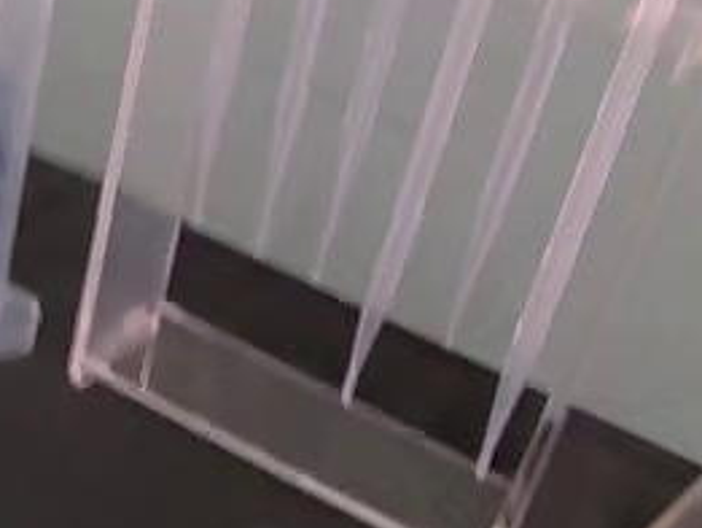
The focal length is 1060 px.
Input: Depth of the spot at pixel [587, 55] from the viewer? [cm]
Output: 63.8 centimeters
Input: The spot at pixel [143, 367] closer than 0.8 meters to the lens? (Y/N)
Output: Y
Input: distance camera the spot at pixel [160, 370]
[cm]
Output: 37.8 centimeters
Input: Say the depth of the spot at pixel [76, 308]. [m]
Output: 0.406 meters
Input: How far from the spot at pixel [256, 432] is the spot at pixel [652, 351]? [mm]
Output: 406 millimeters
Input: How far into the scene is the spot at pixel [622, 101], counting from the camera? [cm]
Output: 26.1 centimeters
